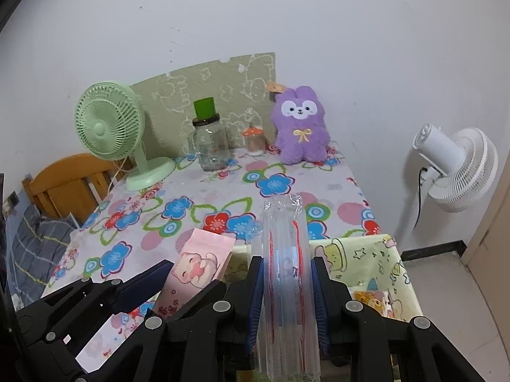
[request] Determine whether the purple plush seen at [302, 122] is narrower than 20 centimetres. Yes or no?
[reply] yes
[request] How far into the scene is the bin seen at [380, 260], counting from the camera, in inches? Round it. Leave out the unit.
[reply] 9
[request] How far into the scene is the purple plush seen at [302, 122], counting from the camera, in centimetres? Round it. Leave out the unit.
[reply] 52
